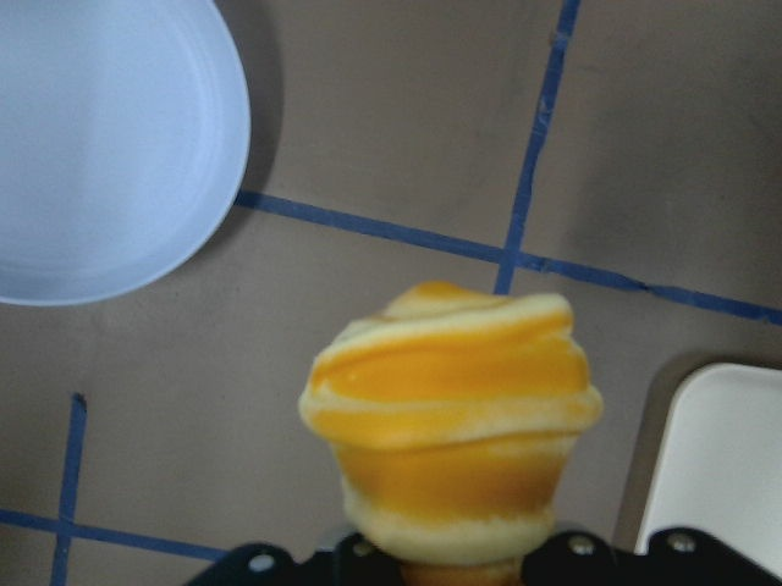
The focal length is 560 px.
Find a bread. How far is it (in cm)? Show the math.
Pixel: (452, 414)
Edges: (404, 294), (525, 559)
Apparent span = sqrt((525 - 404)^2 + (559 - 294)^2) = 291 px
Physical span ≈ 6.3 cm
Distance from the camera = focal length * physical span / apparent span = 560 * 6.3 / 291 = 12.1 cm
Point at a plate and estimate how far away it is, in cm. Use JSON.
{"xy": [110, 147], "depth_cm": 33.1}
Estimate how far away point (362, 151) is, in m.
0.34
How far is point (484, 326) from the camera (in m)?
0.12
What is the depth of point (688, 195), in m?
0.36
